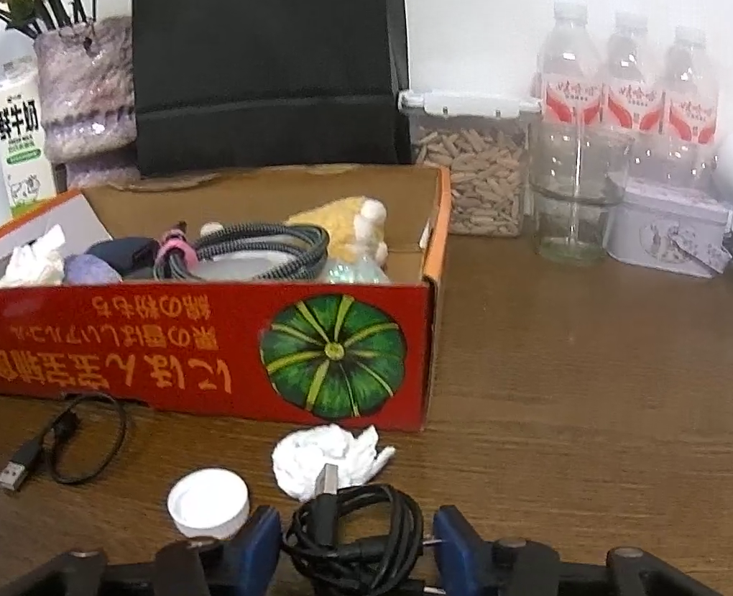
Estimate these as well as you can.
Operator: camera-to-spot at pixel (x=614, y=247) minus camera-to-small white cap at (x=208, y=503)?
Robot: 9.6 inches
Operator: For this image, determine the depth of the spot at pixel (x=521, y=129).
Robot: 16.5 inches
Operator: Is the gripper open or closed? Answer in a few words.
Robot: Partly open, around a cable.
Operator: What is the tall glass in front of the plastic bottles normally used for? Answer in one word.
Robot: Drinking
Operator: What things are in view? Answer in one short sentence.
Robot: There is a red cardboard box of odds and ends, black cables, a white cap, crumpled tissue, a black bag, plastic bottles, a glass, a clear container, a white tin and a vase on a wooden table.
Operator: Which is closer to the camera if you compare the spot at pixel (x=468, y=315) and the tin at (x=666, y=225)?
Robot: The spot at pixel (x=468, y=315)
